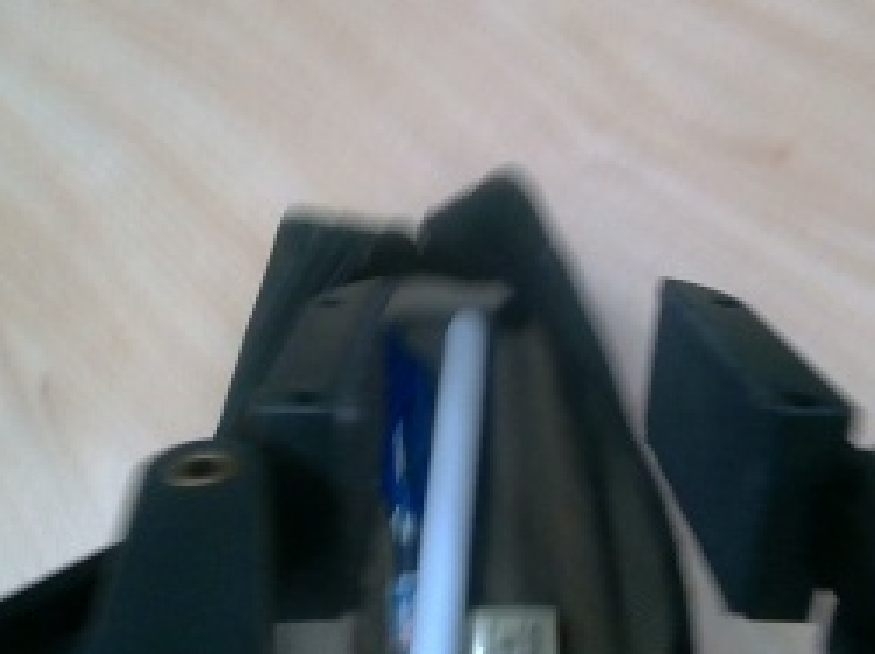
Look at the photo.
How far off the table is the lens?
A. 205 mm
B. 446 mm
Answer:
A
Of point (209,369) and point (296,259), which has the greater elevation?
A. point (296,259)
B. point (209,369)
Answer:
A
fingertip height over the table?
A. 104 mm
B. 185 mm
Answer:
A
